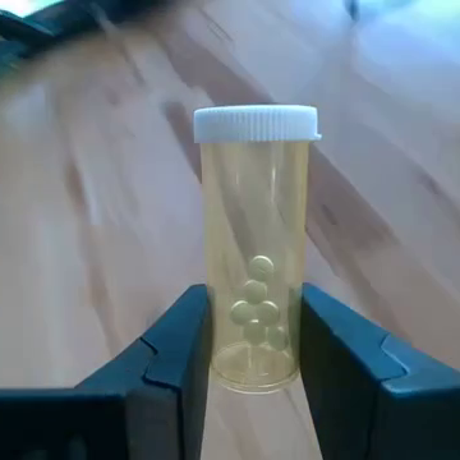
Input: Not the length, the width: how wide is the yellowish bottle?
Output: 0.9 in.
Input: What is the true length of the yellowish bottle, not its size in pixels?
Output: 2.5 in.
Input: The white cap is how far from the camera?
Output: 3.3 in.
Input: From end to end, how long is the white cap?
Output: 1.0 in.
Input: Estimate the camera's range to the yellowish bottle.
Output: 3.3 in.
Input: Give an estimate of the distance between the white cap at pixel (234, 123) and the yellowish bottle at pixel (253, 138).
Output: 0.2 in.
